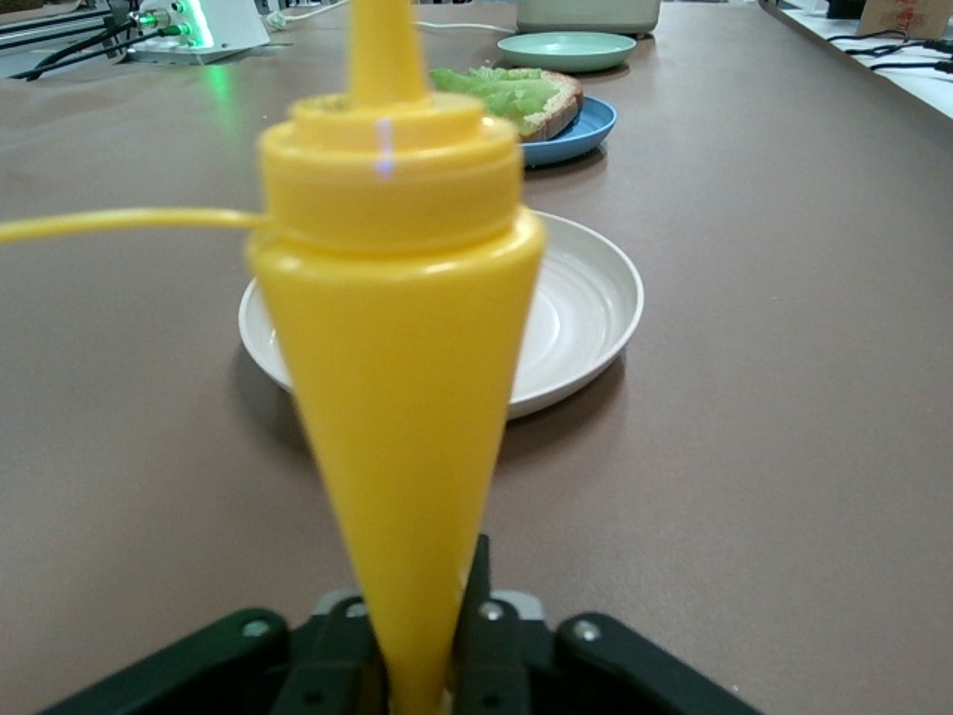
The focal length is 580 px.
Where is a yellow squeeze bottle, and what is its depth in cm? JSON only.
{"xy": [395, 256], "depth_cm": 6.7}
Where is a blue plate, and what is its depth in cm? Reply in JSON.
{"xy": [581, 137], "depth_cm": 47.8}
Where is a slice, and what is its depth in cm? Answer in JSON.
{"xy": [541, 100], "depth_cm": 52.7}
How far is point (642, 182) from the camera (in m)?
0.465
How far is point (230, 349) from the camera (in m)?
0.296
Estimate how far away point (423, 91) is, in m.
0.074
